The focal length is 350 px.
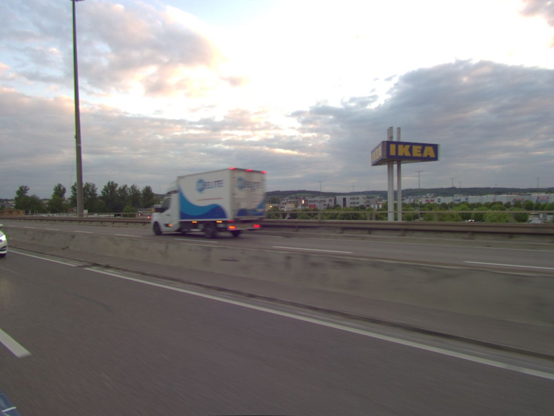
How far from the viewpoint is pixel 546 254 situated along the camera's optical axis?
9928mm

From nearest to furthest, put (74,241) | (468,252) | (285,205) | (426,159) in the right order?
(468,252), (74,241), (285,205), (426,159)

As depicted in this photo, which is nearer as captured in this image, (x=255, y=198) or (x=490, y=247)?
(x=490, y=247)

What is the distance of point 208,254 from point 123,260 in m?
3.44

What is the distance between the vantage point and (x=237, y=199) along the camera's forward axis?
14.6 m

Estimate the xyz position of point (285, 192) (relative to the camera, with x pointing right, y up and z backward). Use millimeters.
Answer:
(367, 684, -15441)

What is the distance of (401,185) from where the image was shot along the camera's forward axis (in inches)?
2625

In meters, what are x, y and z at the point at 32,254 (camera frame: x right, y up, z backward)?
(-9.18, -1.68, -12.40)

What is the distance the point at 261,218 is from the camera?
554 inches

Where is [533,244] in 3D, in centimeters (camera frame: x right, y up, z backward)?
(803, -112, -1142)

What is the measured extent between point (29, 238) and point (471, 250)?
18037 millimetres

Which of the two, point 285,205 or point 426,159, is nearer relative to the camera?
point 285,205

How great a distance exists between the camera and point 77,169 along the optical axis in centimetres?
4685

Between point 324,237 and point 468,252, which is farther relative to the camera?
point 324,237

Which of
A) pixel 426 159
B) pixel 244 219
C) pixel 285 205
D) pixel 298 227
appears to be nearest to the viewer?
pixel 244 219

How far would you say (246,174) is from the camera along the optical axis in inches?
562

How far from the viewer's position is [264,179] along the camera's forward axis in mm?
14244

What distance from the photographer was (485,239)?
1258 cm

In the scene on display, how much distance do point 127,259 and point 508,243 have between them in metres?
12.0

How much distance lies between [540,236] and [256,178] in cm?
982

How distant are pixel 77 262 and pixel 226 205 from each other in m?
6.42

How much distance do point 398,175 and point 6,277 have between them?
66.3m

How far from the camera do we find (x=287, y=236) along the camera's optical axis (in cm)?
1717
